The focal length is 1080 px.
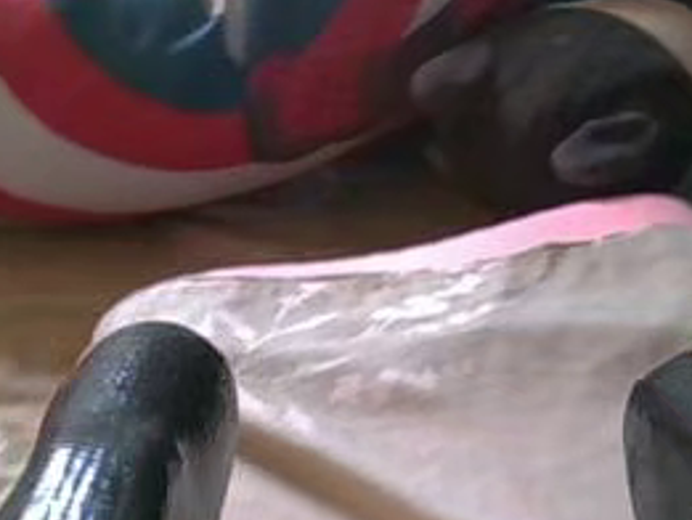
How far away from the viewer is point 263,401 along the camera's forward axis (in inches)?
18.57

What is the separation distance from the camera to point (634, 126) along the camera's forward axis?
2.054ft

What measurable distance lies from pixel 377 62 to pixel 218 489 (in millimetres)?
612

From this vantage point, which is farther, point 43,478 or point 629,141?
point 629,141

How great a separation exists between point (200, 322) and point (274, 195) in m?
0.263

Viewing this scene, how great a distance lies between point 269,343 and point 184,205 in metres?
0.243

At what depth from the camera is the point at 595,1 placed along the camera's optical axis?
69.0cm

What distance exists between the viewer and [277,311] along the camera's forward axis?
1.746ft

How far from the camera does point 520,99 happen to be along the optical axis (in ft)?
2.110

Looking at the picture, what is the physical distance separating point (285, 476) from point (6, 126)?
322 mm

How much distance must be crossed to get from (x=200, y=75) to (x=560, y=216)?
0.762 feet

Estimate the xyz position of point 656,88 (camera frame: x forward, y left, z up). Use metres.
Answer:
(0.640, -0.185, 0.100)

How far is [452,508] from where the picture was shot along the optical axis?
1.370 ft

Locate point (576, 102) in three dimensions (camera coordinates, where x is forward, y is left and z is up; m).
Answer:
(0.631, -0.136, 0.091)

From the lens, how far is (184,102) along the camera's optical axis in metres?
0.656

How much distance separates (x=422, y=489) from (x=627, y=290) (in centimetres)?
16.6

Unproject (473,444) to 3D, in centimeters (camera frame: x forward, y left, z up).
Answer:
(45.2, -5.5, -8.0)

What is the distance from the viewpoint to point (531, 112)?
2.093 feet

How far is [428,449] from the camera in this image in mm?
451
